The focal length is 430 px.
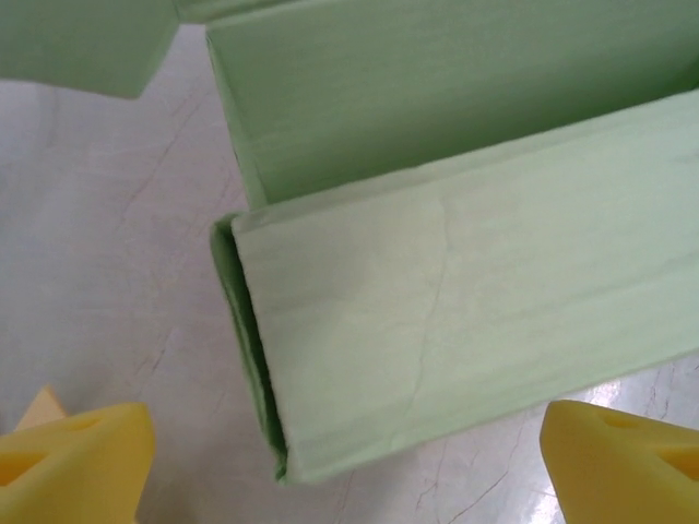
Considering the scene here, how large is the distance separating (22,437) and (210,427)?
0.270ft

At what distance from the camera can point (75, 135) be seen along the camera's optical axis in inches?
7.03

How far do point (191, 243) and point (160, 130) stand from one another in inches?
2.10

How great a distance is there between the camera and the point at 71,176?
0.570 ft

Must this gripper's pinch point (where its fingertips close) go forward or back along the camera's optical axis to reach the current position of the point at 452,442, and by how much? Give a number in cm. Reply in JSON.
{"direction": "forward", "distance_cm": 6.0}

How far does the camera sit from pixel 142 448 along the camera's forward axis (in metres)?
0.090

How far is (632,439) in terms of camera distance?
0.071 m

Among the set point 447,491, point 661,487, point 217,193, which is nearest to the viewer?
point 661,487

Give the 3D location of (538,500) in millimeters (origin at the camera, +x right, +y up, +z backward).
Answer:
(69, -83, -149)

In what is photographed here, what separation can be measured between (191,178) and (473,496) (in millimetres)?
161

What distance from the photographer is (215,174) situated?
176 millimetres

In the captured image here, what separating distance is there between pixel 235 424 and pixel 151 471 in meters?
0.032

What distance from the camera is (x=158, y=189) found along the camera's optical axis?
174 millimetres

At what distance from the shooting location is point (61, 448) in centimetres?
7.0

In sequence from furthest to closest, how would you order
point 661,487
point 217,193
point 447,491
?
point 217,193 > point 447,491 > point 661,487

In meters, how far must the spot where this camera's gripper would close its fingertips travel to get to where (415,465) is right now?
0.072

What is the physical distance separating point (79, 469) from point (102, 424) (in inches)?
0.40

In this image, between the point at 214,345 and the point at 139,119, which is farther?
the point at 139,119

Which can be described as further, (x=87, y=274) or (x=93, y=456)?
(x=87, y=274)

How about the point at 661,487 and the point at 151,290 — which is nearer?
the point at 661,487

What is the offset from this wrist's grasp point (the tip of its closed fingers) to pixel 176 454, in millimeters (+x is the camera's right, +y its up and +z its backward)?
(-59, -32, -56)

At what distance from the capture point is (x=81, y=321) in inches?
6.26

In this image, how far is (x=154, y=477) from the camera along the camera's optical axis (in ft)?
0.481

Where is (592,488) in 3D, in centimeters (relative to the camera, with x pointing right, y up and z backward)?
(4.5, -4.0, -7.6)

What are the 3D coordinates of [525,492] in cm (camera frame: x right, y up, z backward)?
(6.4, -8.1, -14.9)

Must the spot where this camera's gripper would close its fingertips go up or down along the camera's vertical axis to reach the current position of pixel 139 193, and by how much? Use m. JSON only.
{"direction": "up", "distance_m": 0.063}

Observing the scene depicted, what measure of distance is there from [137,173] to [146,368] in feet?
0.259
